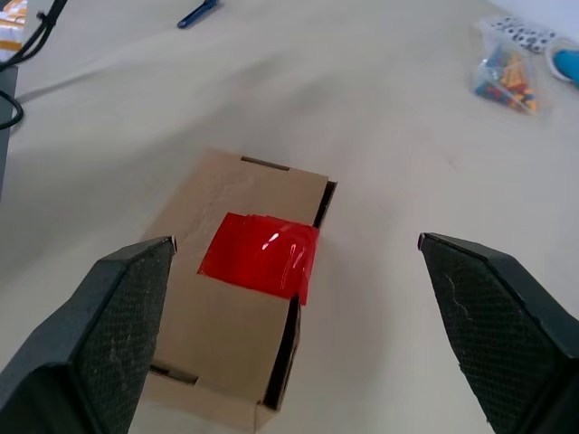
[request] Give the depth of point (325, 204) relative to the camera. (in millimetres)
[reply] about 226 millimetres
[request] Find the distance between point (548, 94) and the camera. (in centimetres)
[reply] about 46.1 centimetres
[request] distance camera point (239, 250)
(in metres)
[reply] about 0.195 metres
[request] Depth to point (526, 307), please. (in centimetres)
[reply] about 6.2 centimetres
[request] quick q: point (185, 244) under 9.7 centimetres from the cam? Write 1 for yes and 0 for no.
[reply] 0
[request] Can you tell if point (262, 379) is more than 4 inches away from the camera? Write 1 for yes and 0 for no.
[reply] 1
